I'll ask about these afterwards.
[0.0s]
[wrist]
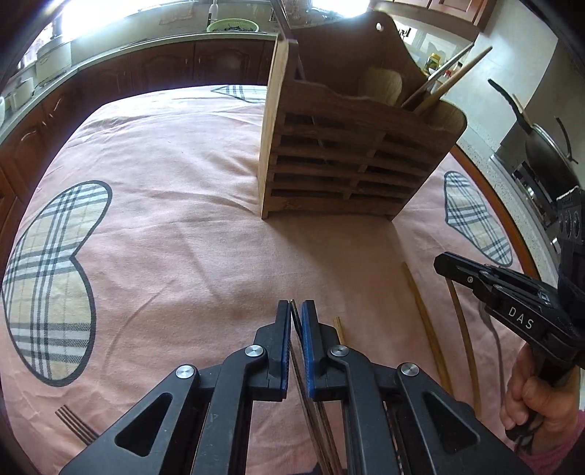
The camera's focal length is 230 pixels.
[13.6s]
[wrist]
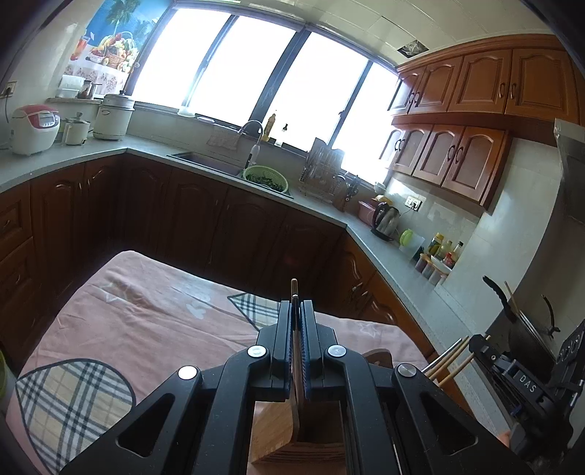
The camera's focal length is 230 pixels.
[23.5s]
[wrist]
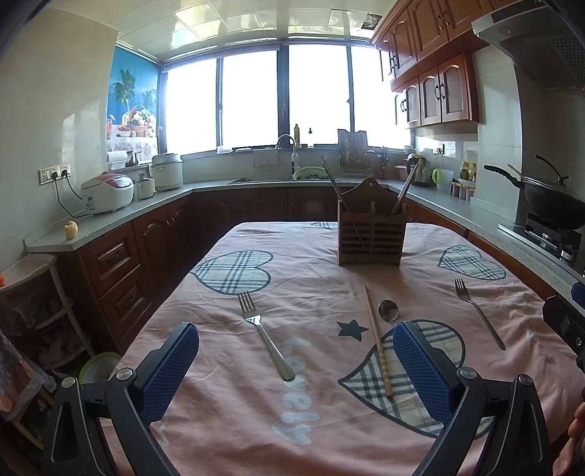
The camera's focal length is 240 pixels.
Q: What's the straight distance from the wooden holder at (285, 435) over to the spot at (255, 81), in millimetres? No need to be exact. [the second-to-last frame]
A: 2099
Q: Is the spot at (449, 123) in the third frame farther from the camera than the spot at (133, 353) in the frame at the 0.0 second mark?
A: Yes.
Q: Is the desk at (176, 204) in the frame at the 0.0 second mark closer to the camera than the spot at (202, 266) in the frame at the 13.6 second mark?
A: Yes.
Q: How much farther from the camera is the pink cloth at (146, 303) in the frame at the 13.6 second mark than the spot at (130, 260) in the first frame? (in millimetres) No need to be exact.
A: 174
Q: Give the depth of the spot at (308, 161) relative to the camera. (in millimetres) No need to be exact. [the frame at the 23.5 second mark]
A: 2058
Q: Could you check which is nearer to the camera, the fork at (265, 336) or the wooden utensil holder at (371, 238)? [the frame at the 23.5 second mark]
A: fork
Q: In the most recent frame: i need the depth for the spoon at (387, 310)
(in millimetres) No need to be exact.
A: 329
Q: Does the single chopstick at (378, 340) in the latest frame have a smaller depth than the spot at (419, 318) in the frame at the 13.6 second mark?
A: Yes.
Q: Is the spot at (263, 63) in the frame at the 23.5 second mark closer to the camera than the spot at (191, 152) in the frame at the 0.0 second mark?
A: No.
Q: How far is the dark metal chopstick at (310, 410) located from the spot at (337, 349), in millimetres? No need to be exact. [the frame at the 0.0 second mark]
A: 80
